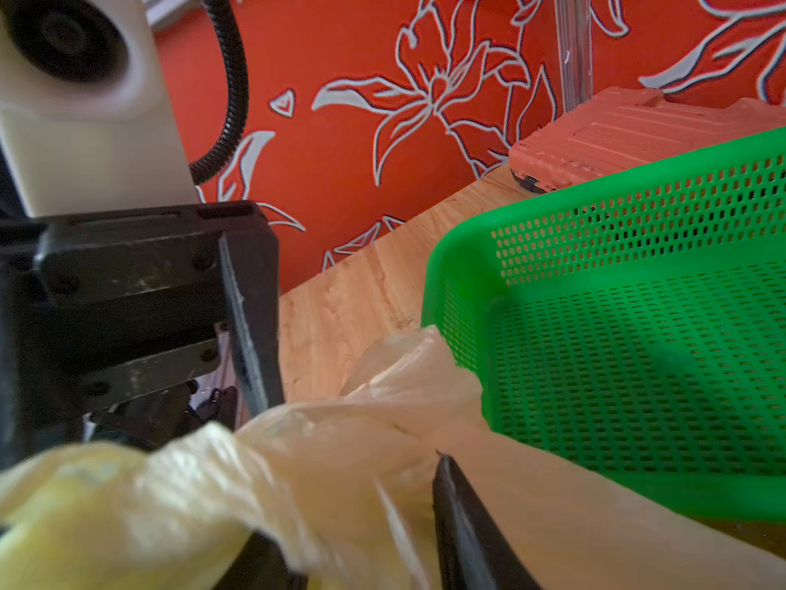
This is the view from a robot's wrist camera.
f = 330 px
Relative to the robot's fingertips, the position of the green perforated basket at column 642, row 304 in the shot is higher.
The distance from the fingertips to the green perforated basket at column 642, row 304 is 13.5 inches.
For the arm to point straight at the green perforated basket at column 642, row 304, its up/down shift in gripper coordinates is 2.7 inches down.
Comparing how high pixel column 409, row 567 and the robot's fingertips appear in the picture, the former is lower.
